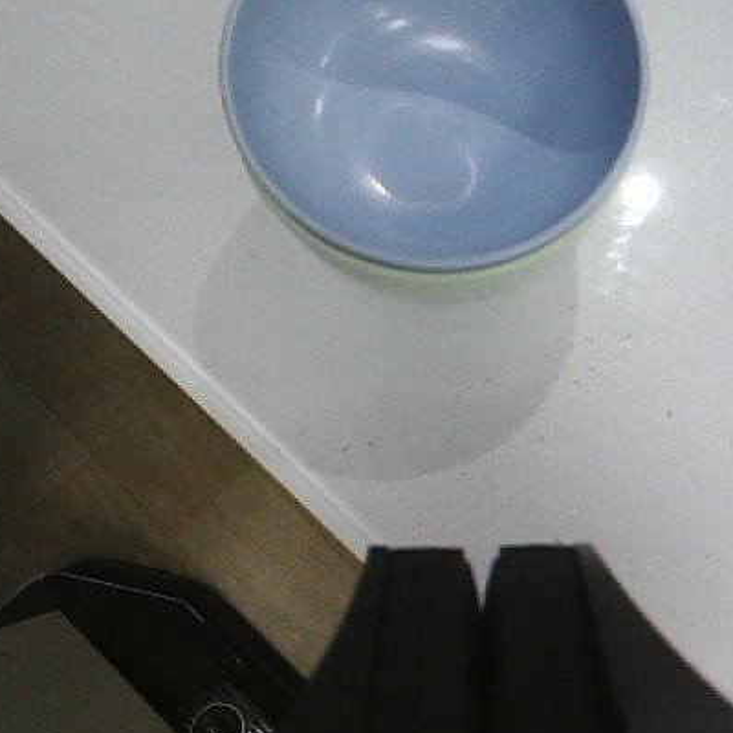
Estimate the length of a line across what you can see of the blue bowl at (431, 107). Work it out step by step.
True span ≈ 12.9 cm
Edges: (226, 111), (638, 111)
Span in the image = 638 - 226 = 412 px
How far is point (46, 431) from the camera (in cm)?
120.1
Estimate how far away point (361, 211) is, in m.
0.324
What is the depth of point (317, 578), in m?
1.127
